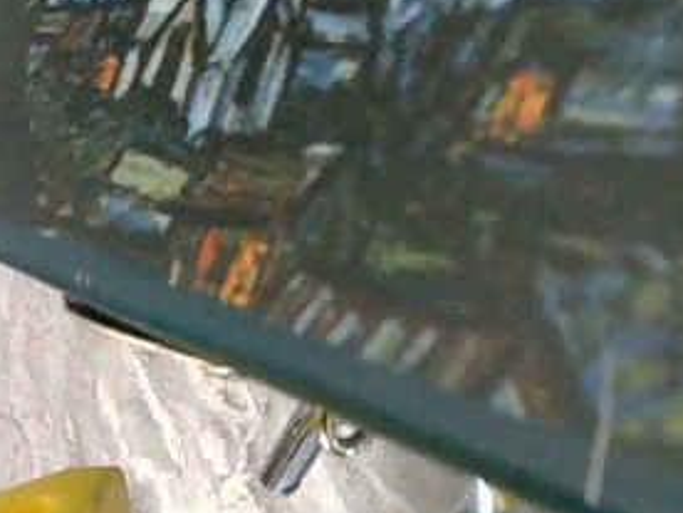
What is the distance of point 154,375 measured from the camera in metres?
0.181

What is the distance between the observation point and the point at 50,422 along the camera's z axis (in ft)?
0.664

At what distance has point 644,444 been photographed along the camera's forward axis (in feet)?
0.113

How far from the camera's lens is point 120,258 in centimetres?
6.1

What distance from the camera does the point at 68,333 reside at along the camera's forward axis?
20.7cm

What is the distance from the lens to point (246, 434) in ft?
0.523

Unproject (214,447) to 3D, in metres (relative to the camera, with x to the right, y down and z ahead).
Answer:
(-0.021, 0.031, 0.164)

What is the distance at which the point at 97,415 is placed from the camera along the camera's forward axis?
0.191m

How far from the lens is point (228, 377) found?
0.166 m

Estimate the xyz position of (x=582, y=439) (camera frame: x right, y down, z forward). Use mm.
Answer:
(9, 7, 36)

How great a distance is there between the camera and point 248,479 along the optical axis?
0.511ft
